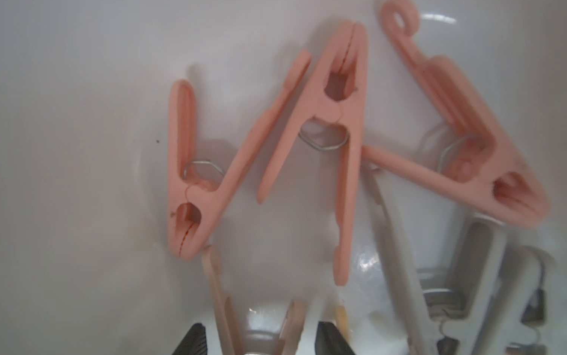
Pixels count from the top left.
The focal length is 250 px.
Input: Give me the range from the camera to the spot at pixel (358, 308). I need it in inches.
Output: about 4.1 in
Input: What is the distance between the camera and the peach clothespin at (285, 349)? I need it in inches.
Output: about 4.0 in
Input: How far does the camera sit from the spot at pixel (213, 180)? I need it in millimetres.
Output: about 94 mm
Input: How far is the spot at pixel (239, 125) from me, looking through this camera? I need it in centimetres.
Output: about 9.2 cm
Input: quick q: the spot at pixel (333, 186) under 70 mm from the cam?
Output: no
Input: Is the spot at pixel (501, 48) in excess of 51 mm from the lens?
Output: yes
